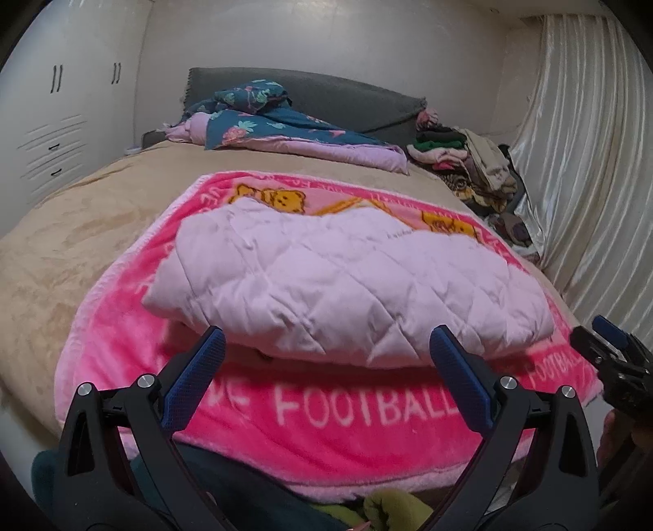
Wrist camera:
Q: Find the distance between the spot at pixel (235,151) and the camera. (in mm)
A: 1213 mm.
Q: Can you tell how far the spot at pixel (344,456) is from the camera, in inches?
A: 7.9 in.
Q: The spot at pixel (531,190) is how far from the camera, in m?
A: 1.496 m.
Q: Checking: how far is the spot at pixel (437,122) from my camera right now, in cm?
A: 180.3 cm.
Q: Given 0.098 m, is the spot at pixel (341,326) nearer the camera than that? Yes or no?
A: No.
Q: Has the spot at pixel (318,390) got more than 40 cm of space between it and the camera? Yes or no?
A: No.
